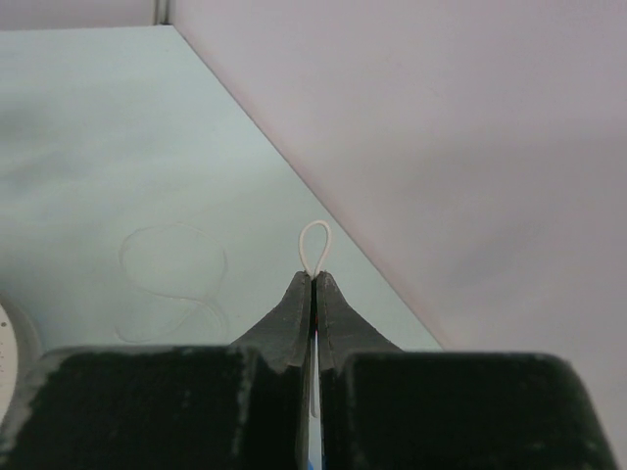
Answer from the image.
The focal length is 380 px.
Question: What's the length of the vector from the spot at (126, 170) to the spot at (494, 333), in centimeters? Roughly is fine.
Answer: Roughly 56 centimeters.

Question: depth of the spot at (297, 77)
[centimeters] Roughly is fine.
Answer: Roughly 60 centimeters.

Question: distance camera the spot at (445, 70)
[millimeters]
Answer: Roughly 437 millimeters.

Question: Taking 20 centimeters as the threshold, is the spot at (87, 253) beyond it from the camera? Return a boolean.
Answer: True

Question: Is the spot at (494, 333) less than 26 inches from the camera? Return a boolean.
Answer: True

